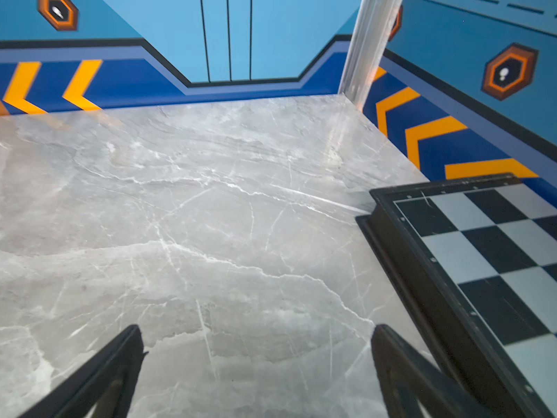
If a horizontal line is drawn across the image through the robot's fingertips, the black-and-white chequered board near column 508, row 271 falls above it.
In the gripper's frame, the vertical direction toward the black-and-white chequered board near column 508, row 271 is down.
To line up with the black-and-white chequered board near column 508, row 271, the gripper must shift right.
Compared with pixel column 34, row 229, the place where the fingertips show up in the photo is lower.
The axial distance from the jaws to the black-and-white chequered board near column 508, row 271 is 69mm.
